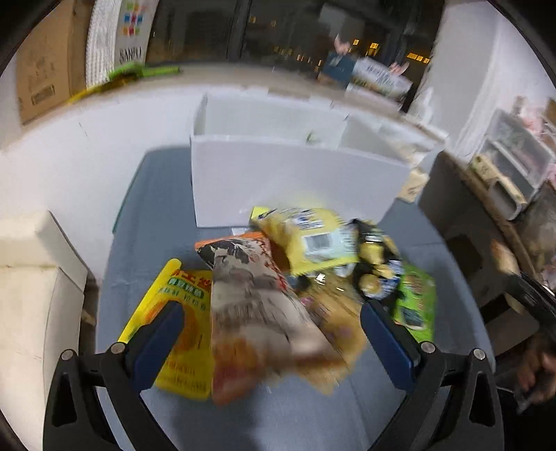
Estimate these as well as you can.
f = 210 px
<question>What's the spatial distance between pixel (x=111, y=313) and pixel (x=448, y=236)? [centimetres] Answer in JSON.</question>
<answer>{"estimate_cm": 154.1}</answer>
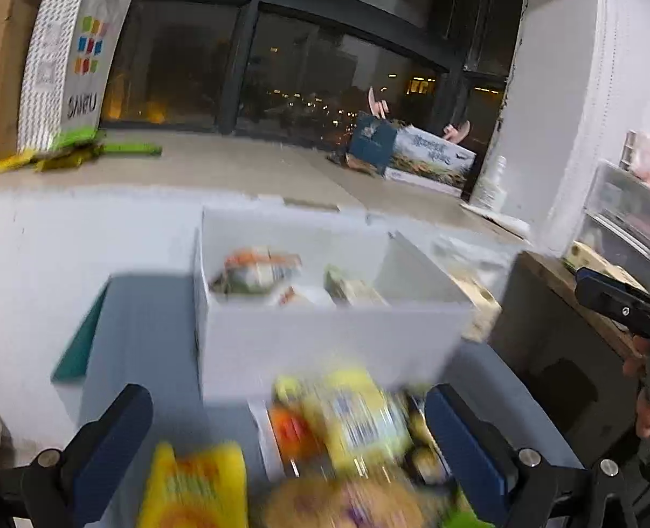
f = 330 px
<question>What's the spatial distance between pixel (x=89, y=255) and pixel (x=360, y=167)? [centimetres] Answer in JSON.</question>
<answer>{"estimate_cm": 64.3}</answer>
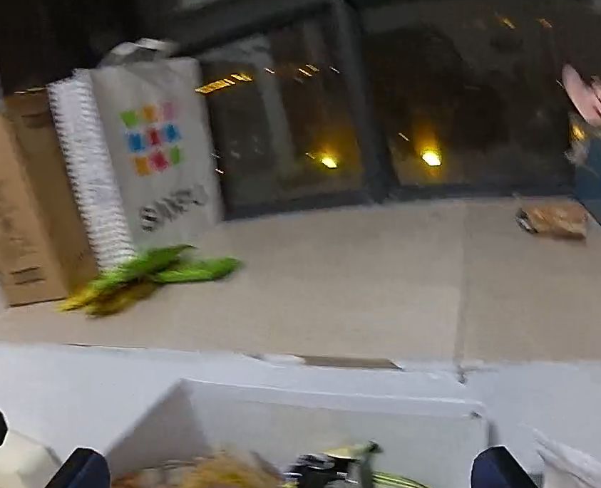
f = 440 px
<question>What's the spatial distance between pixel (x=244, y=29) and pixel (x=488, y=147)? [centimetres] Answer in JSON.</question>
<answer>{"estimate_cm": 54.0}</answer>
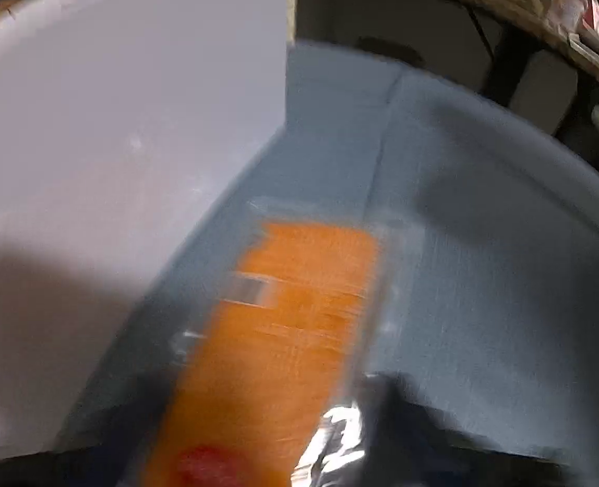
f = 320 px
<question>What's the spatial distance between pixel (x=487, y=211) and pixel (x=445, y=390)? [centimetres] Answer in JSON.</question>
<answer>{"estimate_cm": 12.5}</answer>
